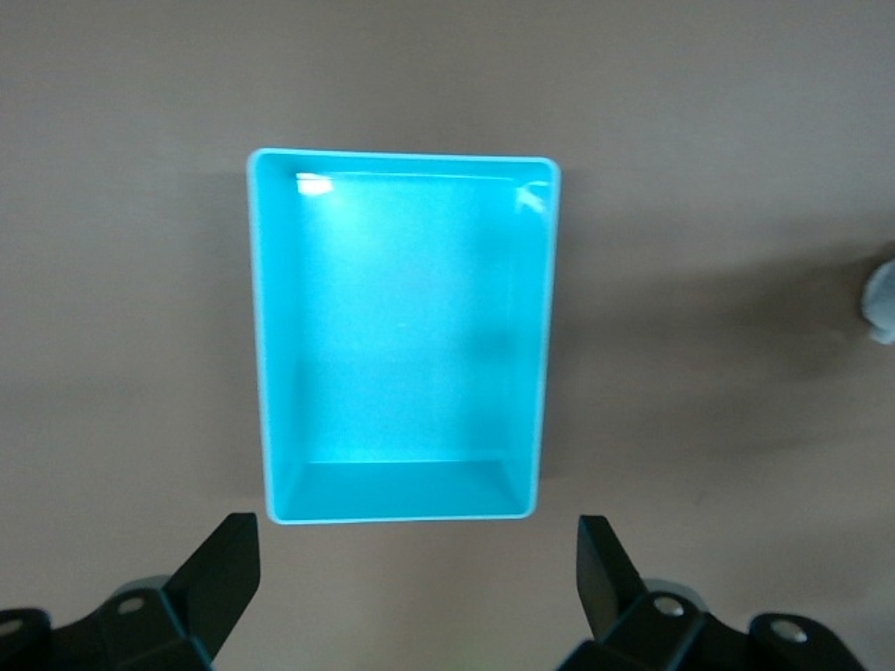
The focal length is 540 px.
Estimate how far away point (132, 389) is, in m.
0.54
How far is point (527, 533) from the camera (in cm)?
62.9
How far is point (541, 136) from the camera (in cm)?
52.5
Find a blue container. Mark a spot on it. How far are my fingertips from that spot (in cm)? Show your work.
Where the fingertips would meet: at (418, 546), depth ≈ 16.4 cm
Blue container: at (402, 269), depth ≈ 54.2 cm
Forward = object depth - fingertip depth = 54.2 - 16.4 = 37.8 cm
Right of the fingertips ≈ -4.0 cm
Down from the fingertips ≈ -13.5 cm
Distance = √(forward² + right² + down²) = √(37.8² + (-4.0)² + (-13.5)²) = 40.3 cm
